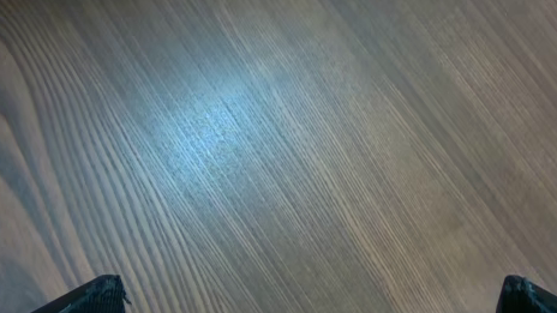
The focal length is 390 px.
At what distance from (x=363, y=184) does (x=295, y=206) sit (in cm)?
6.6

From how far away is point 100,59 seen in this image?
0.36m

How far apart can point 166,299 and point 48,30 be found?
0.25 m

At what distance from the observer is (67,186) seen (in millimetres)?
328

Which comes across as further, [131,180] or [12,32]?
[12,32]

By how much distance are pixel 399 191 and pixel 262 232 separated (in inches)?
5.15

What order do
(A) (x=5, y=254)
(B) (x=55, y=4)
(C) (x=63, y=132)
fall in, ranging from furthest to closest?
(B) (x=55, y=4) > (C) (x=63, y=132) > (A) (x=5, y=254)

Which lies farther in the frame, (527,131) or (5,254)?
(527,131)

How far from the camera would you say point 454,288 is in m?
0.34

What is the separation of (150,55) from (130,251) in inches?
6.75

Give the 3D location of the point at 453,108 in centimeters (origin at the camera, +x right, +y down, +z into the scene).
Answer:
(17.7, -4.9, 38.0)

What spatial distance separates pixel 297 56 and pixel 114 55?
0.16 m

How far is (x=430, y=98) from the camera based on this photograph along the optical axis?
38.0 centimetres

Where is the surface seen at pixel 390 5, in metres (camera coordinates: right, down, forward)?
(0.119, -0.160, 0.403)

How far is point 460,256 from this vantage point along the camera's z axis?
344mm

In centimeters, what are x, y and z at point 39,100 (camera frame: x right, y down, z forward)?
(-19.9, -4.7, 34.3)

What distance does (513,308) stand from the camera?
84mm

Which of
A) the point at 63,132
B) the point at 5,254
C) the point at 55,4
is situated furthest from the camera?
the point at 55,4

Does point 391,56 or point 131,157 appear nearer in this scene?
point 131,157

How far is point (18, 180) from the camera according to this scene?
1.070 feet

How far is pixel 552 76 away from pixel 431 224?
0.751 feet

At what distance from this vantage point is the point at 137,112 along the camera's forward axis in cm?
34.8

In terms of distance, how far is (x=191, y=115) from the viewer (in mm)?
352
